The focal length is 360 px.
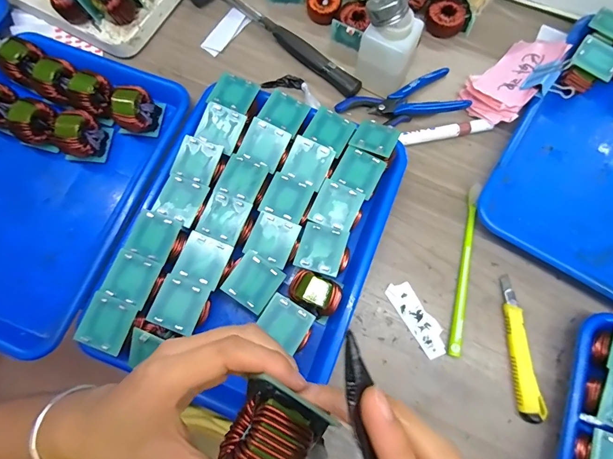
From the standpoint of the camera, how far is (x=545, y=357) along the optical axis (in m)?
0.375

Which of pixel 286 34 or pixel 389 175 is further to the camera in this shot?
pixel 286 34

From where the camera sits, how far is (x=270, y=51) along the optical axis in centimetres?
48.6

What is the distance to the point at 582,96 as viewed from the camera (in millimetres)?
448

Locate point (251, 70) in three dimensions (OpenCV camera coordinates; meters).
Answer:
(-0.072, -0.211, 0.480)

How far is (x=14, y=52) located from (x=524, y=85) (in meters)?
0.599

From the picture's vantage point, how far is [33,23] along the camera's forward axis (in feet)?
1.606

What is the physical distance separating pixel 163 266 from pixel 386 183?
0.247 meters

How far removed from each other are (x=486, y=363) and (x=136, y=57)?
56.1 cm

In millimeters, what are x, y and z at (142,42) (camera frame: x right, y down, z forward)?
(-212, -242, 471)

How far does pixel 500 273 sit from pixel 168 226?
354mm

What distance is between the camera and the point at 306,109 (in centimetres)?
40.6

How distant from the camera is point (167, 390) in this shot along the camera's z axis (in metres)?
0.174

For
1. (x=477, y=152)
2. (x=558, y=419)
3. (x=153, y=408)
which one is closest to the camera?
(x=153, y=408)

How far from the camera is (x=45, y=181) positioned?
1.408ft

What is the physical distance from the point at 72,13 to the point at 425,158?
0.464 m

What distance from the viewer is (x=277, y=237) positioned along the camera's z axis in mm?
359

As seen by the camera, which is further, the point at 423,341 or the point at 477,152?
the point at 477,152

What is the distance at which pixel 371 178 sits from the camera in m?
0.376

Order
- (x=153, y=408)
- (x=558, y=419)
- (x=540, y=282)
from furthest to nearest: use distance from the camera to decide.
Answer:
(x=540, y=282) > (x=558, y=419) > (x=153, y=408)

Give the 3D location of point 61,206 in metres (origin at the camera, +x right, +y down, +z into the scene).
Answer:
(-0.282, -0.026, 0.420)

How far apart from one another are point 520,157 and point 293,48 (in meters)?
0.309

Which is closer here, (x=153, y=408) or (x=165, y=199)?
(x=153, y=408)
